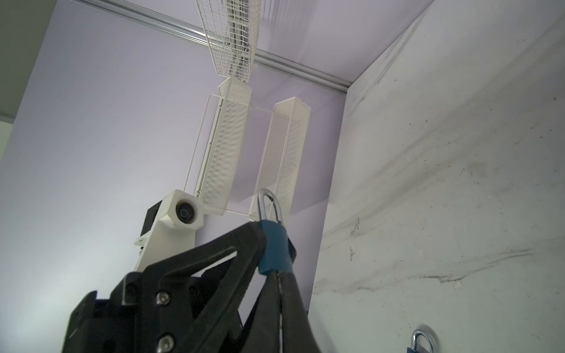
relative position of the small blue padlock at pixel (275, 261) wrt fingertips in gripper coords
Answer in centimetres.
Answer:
left by 0.1 / up by 0.5 / forward by 0.8
